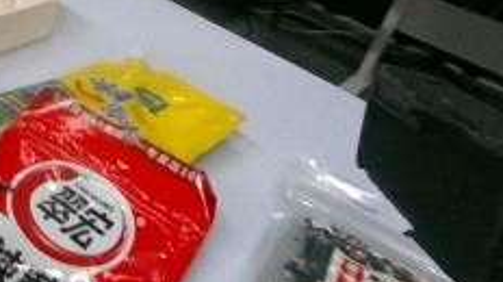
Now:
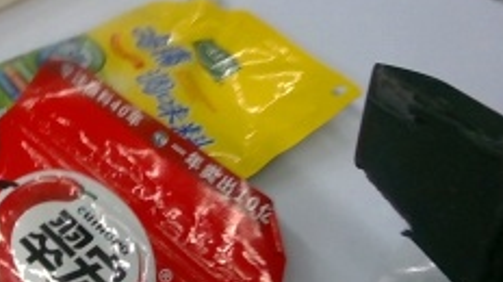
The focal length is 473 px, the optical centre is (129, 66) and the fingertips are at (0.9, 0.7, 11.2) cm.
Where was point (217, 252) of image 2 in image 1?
[174, 206]
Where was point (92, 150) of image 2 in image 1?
[79, 147]
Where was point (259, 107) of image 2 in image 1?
[183, 128]
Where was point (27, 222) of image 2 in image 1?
[39, 194]
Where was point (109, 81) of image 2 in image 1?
[84, 106]
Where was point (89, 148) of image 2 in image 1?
[77, 146]
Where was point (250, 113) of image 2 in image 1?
[178, 131]
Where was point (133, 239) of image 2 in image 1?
[116, 202]
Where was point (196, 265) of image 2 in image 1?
[160, 215]
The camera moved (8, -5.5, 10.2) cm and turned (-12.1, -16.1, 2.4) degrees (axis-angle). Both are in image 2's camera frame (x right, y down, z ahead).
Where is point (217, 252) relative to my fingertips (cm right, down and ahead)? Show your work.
Match in image 1: (174, 206)
Lens distortion: small
Corrected for the turn = (174, 206) rotated by (12.1, 16.1, -2.4) degrees = (315, 103)
Disparity in y = 103 - 252 = -149 px
Pixels from centre = 103 - 66 = 37 px
Depth = (focal length * move down - pixels from centre * move ahead) / disparity = (473 * (-5.5) - 37 * 10.2) / (-149) = (-2601.5 - 377.4) / (-149) = -2978.9 / (-149) = 20.0 cm
Right of the camera = (x - centre x) * depth / focal length = (217 - 129) * 20.0 / 473 = 3.7 cm
Down from the camera = (y - centre y) * depth / focal length = (252 - 66) * 20.0 / 473 = 7.9 cm
Offset = (right, down, depth) - fingertips = (3.7, 7.9, 20.0) - (0.9, 0.7, 11.2) = (2.8, 7.2, 8.8) cm
Would closing now pinch that exact spot? no
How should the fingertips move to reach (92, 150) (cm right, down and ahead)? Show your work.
Match in image 1: (79, 147)
Lens distortion: small
Corrected for the turn = (79, 147) rotated by (12.1, 16.1, -2.4) degrees = (215, 45)
Disparity in x = 215 - 92 = 123 px
Pixels from centre = 215 - 129 = 86 px
Depth = (focal length * move right - pixels from centre * move ahead) / disparity = (473 * 8 - 86 * 10.2) / 123 = (3784 - 877.2) / 123 = 2906.8 / 123 = 23.6 cm
Right of the camera = (x - centre x) * depth / focal length = (92 - 129) * 23.6 / 473 = -1.8 cm
Down from the camera = (y - centre y) * depth / focal length = (150 - 66) * 23.6 / 473 = 4.2 cm
Offset = (right, down, depth) - fingertips = (-1.8, 4.2, 23.6) - (0.9, 0.7, 11.2) = (-2.7, 3.5, 12.4) cm
Would closing now pinch that exact spot? no
